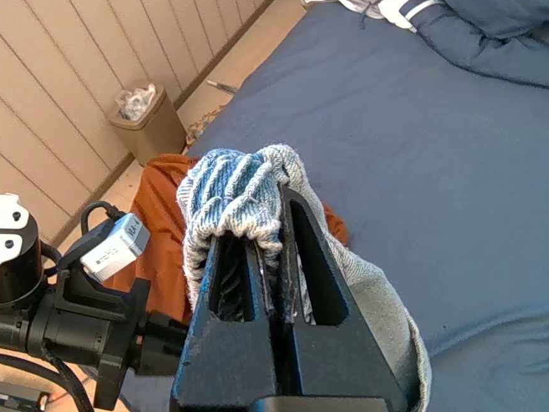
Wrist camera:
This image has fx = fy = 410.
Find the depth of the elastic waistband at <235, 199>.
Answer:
4.6 inches
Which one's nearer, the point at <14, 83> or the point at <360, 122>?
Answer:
The point at <360, 122>
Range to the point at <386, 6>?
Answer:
45.1 inches
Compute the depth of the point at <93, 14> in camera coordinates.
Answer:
55.0 inches
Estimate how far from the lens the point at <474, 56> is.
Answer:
39.0 inches
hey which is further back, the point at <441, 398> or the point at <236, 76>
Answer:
The point at <236, 76>
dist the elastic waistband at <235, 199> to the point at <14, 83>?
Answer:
57.1 inches
